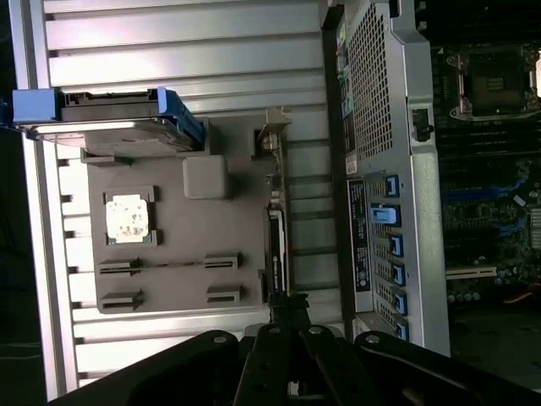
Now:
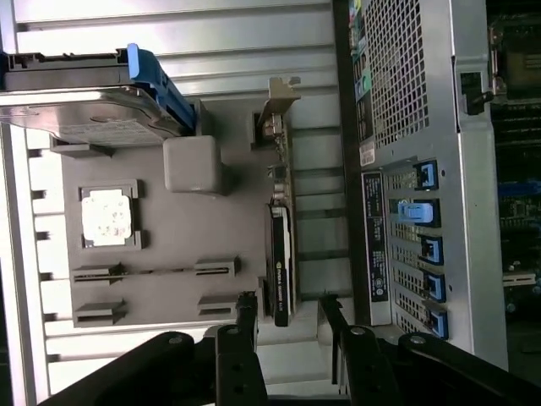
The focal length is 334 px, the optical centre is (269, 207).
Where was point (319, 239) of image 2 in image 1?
[311, 237]
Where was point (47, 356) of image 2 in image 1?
[74, 339]
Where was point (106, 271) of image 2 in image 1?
[128, 265]
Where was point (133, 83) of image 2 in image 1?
[160, 115]
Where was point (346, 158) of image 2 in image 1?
[333, 168]
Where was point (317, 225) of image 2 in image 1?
[309, 225]
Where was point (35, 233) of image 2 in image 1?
[64, 232]
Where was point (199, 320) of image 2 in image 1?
[208, 307]
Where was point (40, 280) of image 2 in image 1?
[69, 273]
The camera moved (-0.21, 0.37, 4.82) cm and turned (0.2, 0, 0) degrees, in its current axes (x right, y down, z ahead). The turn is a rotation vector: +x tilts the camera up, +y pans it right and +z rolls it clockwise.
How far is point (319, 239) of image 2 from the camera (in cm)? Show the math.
Match in image 1: (311, 237)
Lens distortion: small
With the camera's turn undone = (311, 237) rotated by (-0.2, 0, 0) degrees = (311, 238)
Parallax in x = 311 - 319 = -8 px, too small to triangulate
Depth ~ 32.1 cm
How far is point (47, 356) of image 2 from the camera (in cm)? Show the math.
Match in image 1: (74, 339)
Lens distortion: small
With the camera's turn undone = (74, 339) rotated by (-0.2, 0, 0) degrees = (74, 340)
Parallax in x = 74 - 47 = 27 px
Pixels from centre = 74 - 269 = -195 px
Depth = (focal length * move right - pixels from centre * move ahead) / parallax = (334 * (-0.21) - (-195) * 4.82) / 27 = (-70.14 - (-939.9)) / 27 = 869.76 / 27 = 32.2 cm
